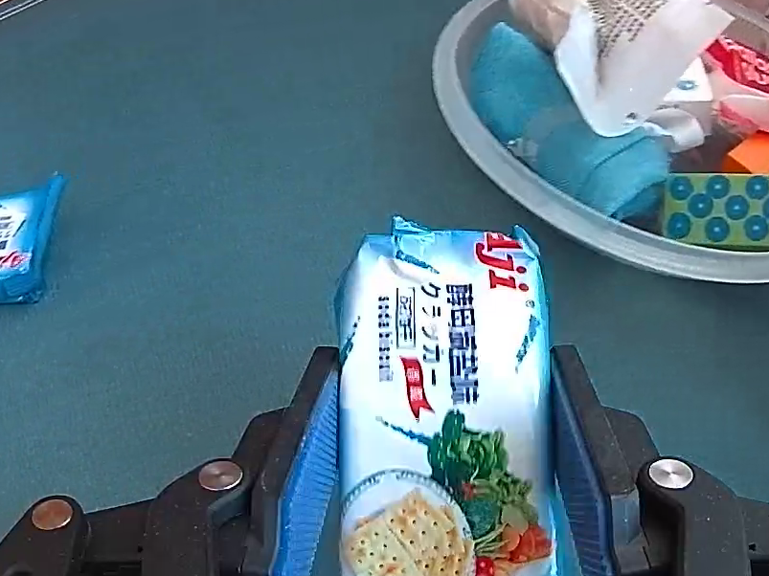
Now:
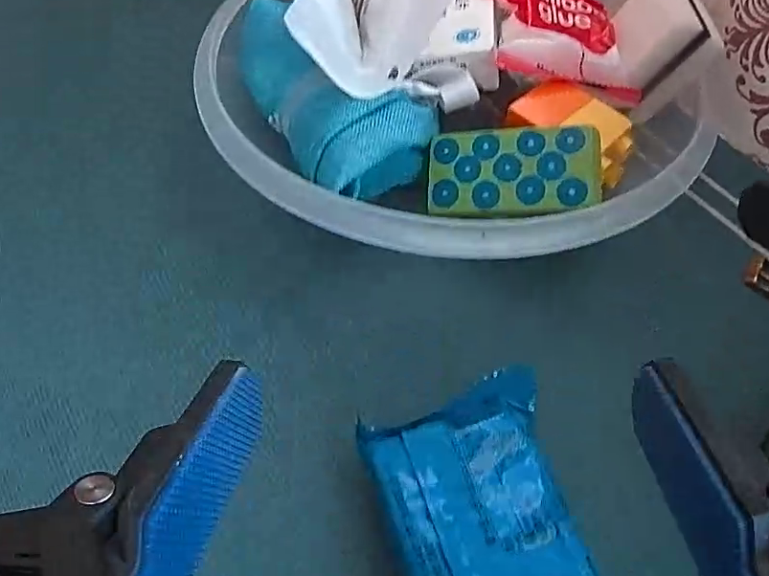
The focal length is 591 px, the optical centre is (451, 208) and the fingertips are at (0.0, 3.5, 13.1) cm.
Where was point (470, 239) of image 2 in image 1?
[709, 265]
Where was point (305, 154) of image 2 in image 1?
[565, 178]
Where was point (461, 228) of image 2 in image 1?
[704, 255]
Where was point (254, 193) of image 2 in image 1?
[509, 209]
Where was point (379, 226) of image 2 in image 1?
[639, 249]
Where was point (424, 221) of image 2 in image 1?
[677, 247]
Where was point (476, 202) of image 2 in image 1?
[708, 235]
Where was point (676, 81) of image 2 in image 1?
out of view
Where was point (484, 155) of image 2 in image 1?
[716, 194]
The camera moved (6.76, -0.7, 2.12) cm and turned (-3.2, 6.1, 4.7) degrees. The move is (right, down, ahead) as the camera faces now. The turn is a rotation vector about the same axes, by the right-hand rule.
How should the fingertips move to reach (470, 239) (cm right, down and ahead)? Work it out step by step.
In image 1: (709, 265)
Lens distortion: too large to triangulate
Depth by eye ≈ 17.5 cm
Right of the camera = (x - centre x) * depth / focal length = (470 - 451) * 17.5 / 591 = 0.6 cm
Down from the camera = (y - centre y) * depth / focal length = (239 - 208) * 17.5 / 591 = 0.9 cm
From the fingertips = (right, down, depth) - fingertips = (0.6, 0.9, 17.5) - (0.0, 3.5, 13.1) = (0.6, -2.6, 4.4) cm
Between the fingers? no
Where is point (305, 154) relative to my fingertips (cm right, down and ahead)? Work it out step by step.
In image 1: (565, 178)
Lens distortion: small
With the camera's turn undone = (565, 178) rotated by (3.2, -6.1, -4.7) degrees = (497, 139)
Shift in x = 497 - 305 = 192 px
Pixels from centre = 497 - 451 = 46 px
Depth = (focal length * move right - pixels from centre * move ahead) / shift = (591 * 6.76 - 46 * 2.12) / 192 = (3995.16 - 97.52) / 192 = 3897.64 / 192 = 20.3 cm
Right of the camera ≈ -5.2 cm
Down from the camera ≈ -1.9 cm
From the fingertips = (right, down, depth) - fingertips = (-5.2, -1.9, 20.3) - (0.0, 3.5, 13.1) = (-5.2, -5.4, 7.2) cm
Between the fingers? no
